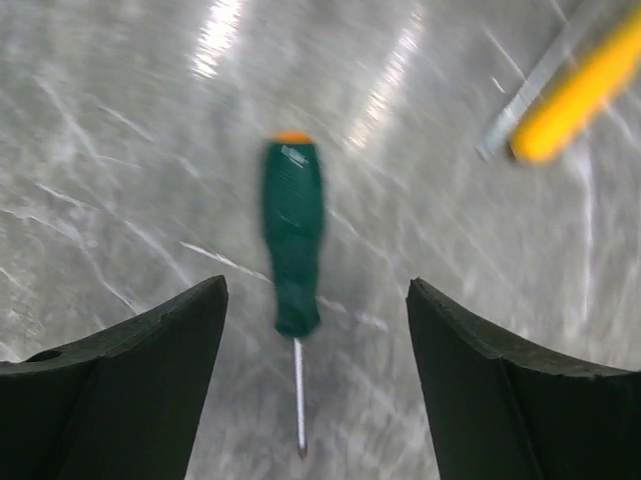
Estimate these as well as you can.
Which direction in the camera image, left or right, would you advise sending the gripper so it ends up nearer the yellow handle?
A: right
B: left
A
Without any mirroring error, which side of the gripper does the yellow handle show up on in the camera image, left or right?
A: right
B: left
A
